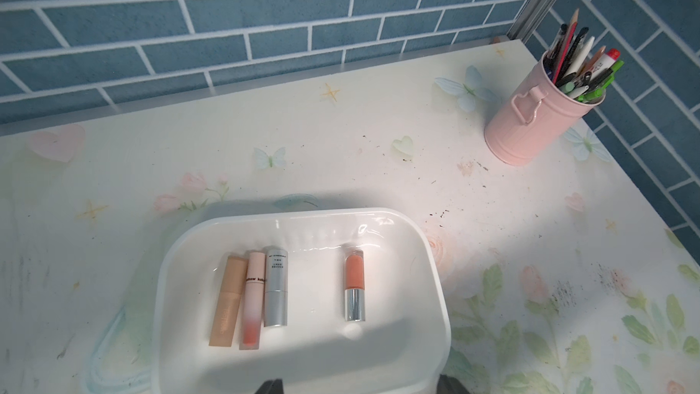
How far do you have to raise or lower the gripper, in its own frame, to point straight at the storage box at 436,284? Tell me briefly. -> The gripper should go 67 mm down.
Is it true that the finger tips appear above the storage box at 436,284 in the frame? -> No.
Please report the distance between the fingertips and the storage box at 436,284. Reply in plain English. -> Straight-line range from the fingertips to the storage box at 436,284: 177 mm.
